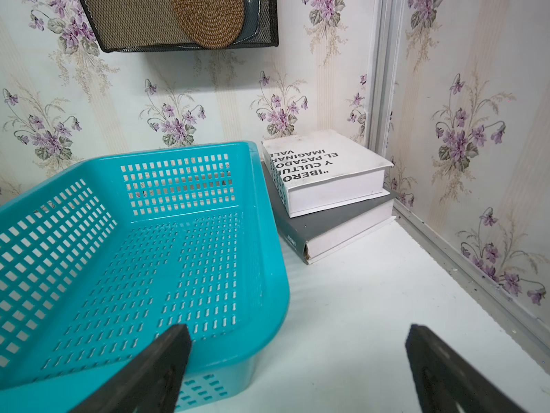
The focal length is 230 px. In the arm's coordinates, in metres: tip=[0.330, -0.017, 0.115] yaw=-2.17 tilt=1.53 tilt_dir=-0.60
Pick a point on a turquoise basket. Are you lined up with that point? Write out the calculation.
Turquoise basket: at (176, 185)
Spot straight below the gripper: below the picture
Error right in the picture ≈ -0.206 m
Error up in the picture ≈ 0.299 m
Picture right, in the arm's axes = (cos(yaw), sin(yaw)) = (cos(-2.17), sin(-2.17)) = (-0.564, -0.826)
Picture up, in the arm's axes = (-sin(yaw), cos(yaw)) = (0.826, -0.564)
Move = error right · picture right + error up · picture up = -0.206 · (-0.564, -0.826) + 0.299 · (0.826, -0.564) = (0.363, 0.002) m
Goal = tip + move = (0.330, -0.017) + (0.363, 0.002) = (0.693, -0.015) m
Length of the move = √(0.363² + 0.002²) = 0.363 m
Lined up (within 0.02 m)? 0.363 ≥ 0.02, so no
